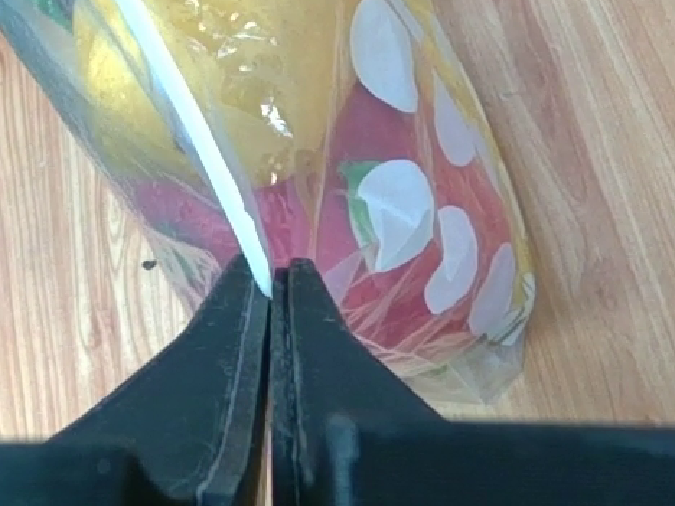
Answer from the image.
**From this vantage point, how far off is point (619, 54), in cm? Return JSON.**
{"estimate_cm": 35.4}

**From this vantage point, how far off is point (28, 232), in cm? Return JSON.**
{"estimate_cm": 42.8}

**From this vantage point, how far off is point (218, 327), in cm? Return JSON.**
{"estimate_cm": 11.3}

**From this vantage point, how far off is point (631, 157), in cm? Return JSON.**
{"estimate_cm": 34.1}

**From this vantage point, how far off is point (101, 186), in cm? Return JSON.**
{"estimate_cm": 42.1}

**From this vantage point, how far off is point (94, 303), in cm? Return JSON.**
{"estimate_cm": 40.4}

